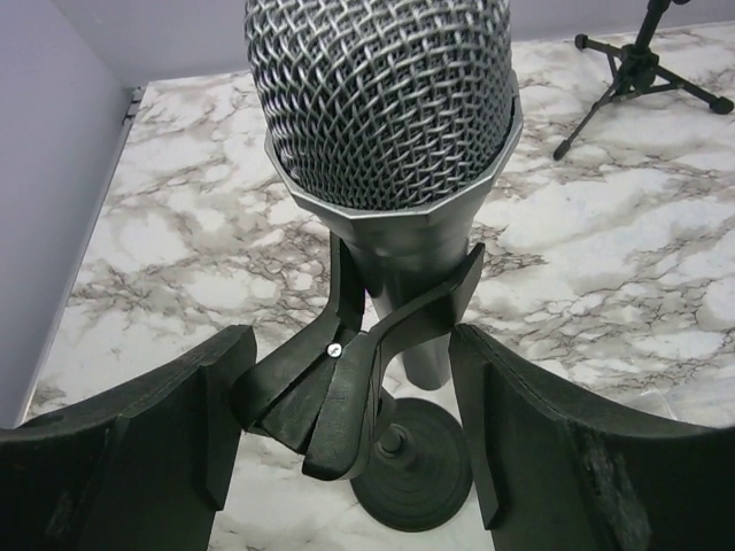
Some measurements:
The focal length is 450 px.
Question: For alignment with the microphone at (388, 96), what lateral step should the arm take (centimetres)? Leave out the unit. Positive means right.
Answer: 0.9

